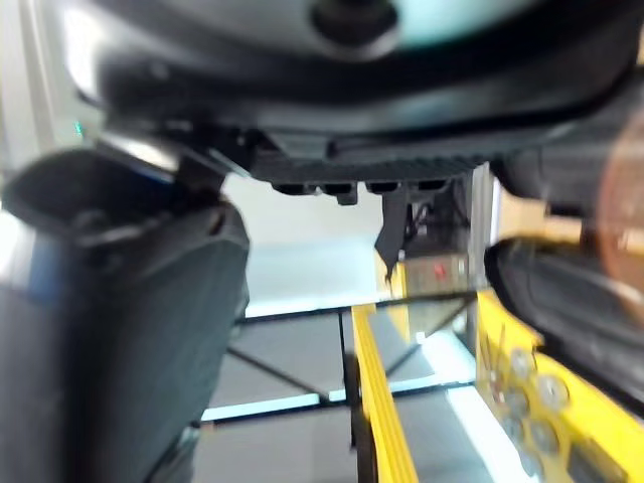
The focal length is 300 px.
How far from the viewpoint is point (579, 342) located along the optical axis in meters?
0.312

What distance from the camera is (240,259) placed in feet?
0.250

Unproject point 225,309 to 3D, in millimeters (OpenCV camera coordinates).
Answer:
(-26, 15, 76)

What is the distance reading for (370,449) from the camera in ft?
2.620

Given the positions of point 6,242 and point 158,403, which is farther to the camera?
point 158,403

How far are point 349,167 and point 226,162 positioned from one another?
0.091ft

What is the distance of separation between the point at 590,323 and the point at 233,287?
1.203 feet

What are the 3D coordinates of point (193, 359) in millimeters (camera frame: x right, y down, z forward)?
(-31, 26, 70)

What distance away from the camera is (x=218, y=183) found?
0.227ft

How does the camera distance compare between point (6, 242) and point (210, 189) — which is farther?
point (210, 189)

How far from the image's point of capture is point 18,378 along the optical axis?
0.045 m

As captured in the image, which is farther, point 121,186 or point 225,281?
point 225,281

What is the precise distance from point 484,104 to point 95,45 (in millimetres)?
60

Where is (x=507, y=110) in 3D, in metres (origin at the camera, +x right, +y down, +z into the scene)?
(0.029, -0.023, 0.050)

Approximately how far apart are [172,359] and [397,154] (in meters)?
0.063

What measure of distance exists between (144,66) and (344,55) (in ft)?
0.099

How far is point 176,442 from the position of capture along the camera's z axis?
0.075m

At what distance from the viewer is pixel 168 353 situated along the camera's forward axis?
0.061 meters

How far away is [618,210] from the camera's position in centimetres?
26.5

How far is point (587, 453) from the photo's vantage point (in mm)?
729

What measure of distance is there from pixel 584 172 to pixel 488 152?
307 millimetres
